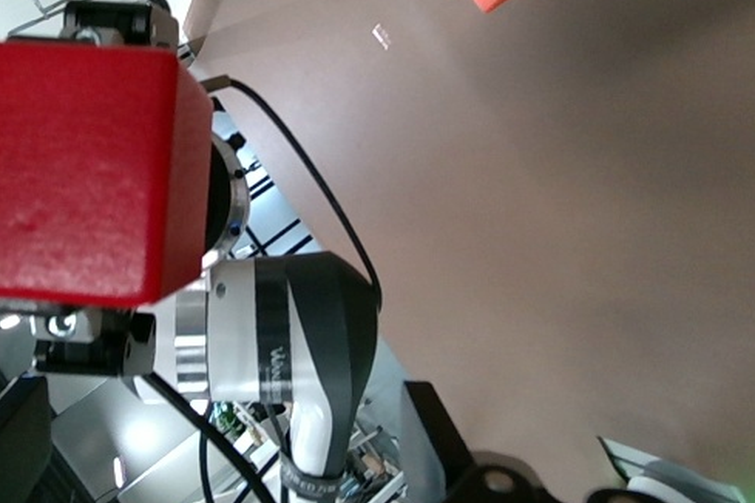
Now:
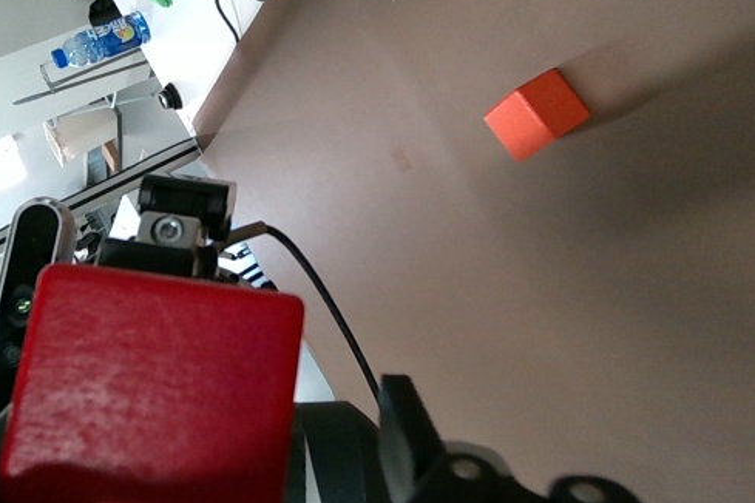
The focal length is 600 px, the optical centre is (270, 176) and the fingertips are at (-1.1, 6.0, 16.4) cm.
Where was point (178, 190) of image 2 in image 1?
[101, 11]
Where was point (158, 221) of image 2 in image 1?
[76, 33]
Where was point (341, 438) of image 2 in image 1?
[322, 280]
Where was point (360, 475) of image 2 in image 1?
[334, 308]
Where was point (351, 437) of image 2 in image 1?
[331, 278]
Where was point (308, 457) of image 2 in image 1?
[290, 299]
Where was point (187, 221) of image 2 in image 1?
[105, 32]
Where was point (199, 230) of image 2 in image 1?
[120, 41]
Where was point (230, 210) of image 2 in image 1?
[158, 33]
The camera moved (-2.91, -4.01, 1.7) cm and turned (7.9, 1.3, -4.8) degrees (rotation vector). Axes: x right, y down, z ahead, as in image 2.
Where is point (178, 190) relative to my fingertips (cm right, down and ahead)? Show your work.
Same point in image 1: (101, 11)
Lens distortion: small
Without the rotation = (101, 11) rotated by (-7.9, -1.3, 4.8) degrees = (102, 83)
Parallax in y = 83 - 190 = -107 px
Pixels from centre = 83 - 176 = -93 px
Depth = (focal length * move down - pixels from centre * move ahead) / parallax = (600 * (-4.01) - (-93) * 1.7) / (-107) = (-2406 - (-158.1)) / (-107) = -2247.9 / (-107) = 21.0 cm
Right of the camera = (x - centre x) * depth / focal length = (178 - 270) * 21.0 / 600 = -3.2 cm
Down from the camera = (y - centre y) * depth / focal length = (190 - 176) * 21.0 / 600 = 0.5 cm
Offset = (right, down, depth) - fingertips = (-3.2, 0.5, 21.0) - (-1.1, 6.0, 16.4) = (-2.1, -5.5, 4.6) cm
Between the fingers? no
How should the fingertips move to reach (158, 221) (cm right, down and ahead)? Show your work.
Same point in image 1: (76, 33)
Lens distortion: small
Without the rotation = (76, 33) rotated by (-7.9, -1.3, 4.8) degrees = (75, 101)
Parallax in y = 101 - 221 = -120 px
Pixels from centre = 101 - 176 = -75 px
Depth = (focal length * move down - pixels from centre * move ahead) / parallax = (600 * (-4.01) - (-75) * 1.7) / (-120) = (-2406 - (-127.5)) / (-120) = -2278.5 / (-120) = 19.0 cm
Right of the camera = (x - centre x) * depth / focal length = (158 - 270) * 19.0 / 600 = -3.5 cm
Down from the camera = (y - centre y) * depth / focal length = (221 - 176) * 19.0 / 600 = 1.4 cm
Offset = (right, down, depth) - fingertips = (-3.5, 1.4, 19.0) - (-1.1, 6.0, 16.4) = (-2.4, -4.6, 2.6) cm
Between the fingers? no
